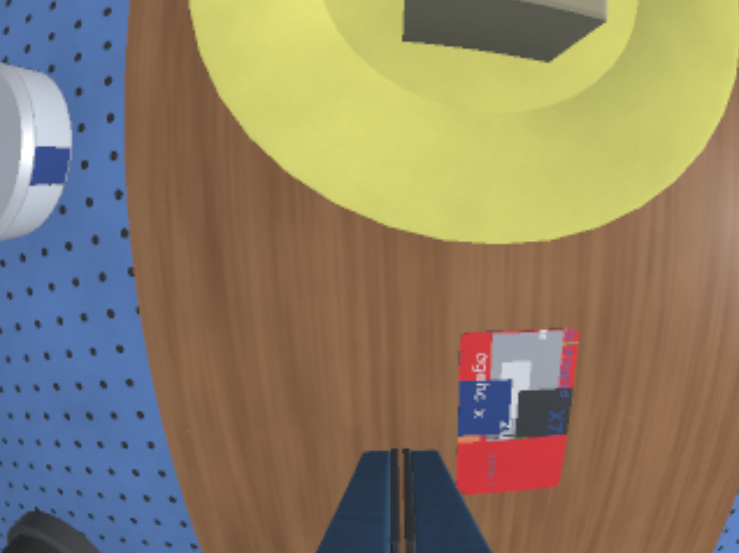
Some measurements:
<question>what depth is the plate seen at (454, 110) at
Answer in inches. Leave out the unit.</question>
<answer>6.7</answer>
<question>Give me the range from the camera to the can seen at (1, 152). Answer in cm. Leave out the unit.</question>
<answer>15.2</answer>
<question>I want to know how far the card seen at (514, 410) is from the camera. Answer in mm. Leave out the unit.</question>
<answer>197</answer>
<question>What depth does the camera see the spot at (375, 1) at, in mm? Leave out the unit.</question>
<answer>163</answer>
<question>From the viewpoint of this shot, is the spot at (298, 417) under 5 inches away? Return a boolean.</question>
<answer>False</answer>
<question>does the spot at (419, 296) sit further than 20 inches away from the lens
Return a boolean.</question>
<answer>False</answer>
